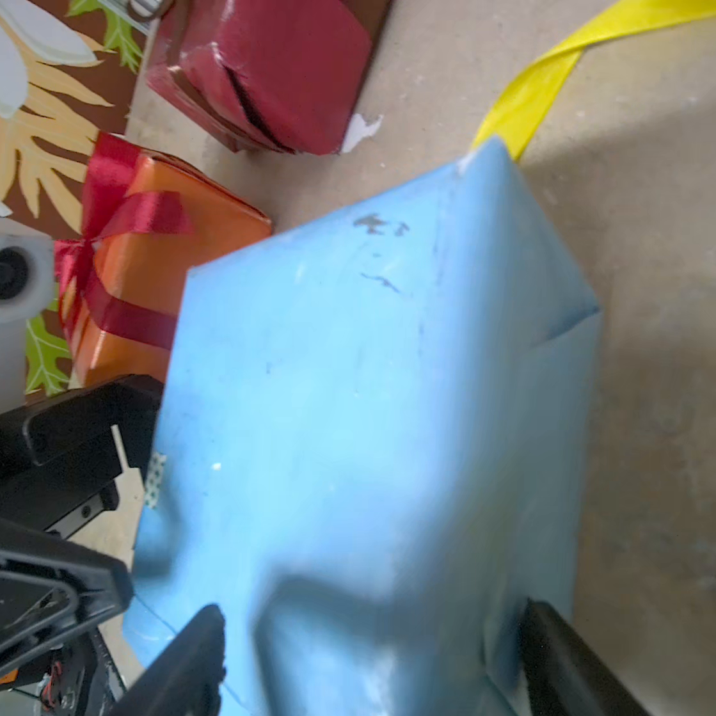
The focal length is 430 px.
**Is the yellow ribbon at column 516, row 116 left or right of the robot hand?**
It's right for the yellow ribbon at column 516, row 116.

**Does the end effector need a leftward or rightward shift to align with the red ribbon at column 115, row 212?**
Left, that's it.

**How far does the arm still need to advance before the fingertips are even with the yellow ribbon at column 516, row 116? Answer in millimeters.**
129 mm or so.

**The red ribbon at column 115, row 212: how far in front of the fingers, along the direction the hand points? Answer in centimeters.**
Looks like 19.7 cm.

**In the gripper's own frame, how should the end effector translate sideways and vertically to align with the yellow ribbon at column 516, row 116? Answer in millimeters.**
The gripper should go 55 mm to the right and 100 mm up.

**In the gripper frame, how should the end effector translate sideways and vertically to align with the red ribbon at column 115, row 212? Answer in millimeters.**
Aligning the claw with the red ribbon at column 115, row 212 in gripper coordinates takes 148 mm to the left and 60 mm up.

